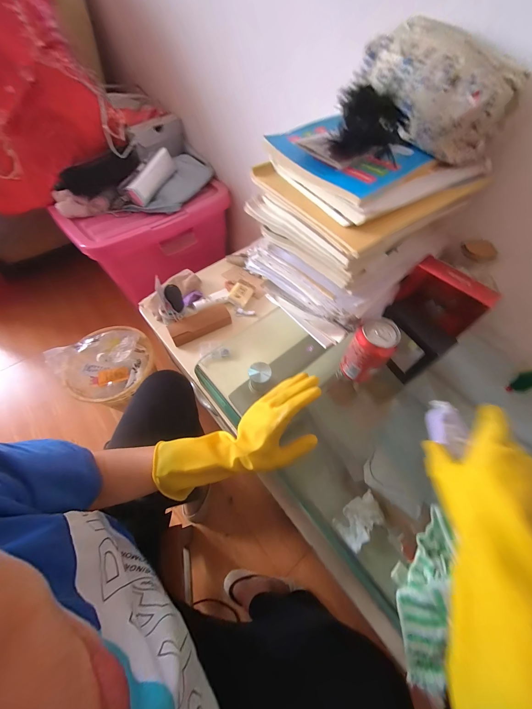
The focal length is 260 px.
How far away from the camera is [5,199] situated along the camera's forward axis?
0.833 m

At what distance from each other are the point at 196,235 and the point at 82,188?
14.94 inches

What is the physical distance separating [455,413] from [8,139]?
130.3 centimetres

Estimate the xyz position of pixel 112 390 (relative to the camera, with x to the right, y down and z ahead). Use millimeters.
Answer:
(-461, 110, 783)

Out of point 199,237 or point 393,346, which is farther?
point 199,237

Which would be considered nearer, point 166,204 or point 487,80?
point 487,80

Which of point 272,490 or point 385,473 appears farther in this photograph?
point 272,490

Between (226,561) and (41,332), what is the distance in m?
1.197

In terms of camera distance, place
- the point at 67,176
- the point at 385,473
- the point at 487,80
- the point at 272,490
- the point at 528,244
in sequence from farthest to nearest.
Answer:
the point at 67,176 → the point at 272,490 → the point at 385,473 → the point at 528,244 → the point at 487,80

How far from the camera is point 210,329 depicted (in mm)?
682

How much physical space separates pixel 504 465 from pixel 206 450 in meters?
0.347

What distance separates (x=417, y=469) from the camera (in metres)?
0.568

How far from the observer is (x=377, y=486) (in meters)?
0.604

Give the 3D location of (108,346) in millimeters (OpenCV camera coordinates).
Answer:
(-495, -25, 816)

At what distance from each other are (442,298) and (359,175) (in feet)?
0.772

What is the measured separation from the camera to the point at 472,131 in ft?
1.064

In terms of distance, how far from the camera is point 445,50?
11.74 inches

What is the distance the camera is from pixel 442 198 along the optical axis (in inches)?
13.49

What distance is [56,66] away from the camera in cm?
74.0

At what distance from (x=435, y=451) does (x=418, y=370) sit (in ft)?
0.478

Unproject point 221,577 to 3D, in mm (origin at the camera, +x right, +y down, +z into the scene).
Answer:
(-117, 589, 689)

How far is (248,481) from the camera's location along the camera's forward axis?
0.816 m

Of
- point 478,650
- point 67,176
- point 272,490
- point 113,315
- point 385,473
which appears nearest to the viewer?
point 478,650
